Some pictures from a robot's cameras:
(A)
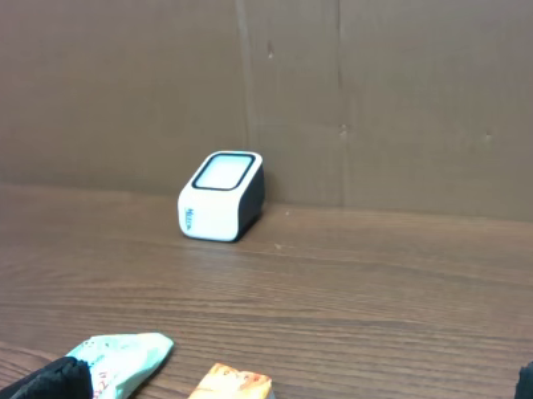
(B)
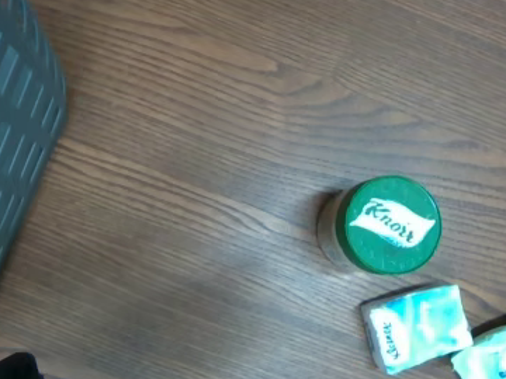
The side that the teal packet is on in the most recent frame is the right.
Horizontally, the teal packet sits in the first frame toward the left.
